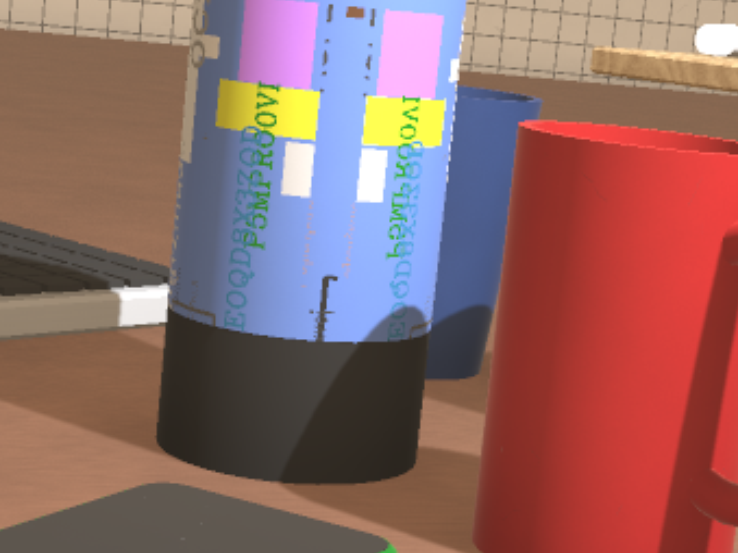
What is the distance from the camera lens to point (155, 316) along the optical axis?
696 mm

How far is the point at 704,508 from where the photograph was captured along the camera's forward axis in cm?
43.6

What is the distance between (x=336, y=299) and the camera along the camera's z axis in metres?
0.498

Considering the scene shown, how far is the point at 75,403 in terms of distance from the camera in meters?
0.570

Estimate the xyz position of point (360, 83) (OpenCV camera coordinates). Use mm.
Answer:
(-2, -51, 489)

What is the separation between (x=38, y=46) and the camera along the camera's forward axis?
2475 mm

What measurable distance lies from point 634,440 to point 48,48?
2102mm

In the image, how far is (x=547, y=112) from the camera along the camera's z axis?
7.306ft

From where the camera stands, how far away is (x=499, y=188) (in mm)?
645

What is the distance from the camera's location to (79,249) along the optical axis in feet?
2.474

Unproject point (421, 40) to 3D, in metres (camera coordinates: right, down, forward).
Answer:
(0.014, -0.063, 0.496)

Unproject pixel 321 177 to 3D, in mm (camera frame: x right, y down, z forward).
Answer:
(-13, -26, 492)

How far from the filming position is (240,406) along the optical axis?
50.4cm

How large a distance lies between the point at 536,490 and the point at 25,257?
332 mm
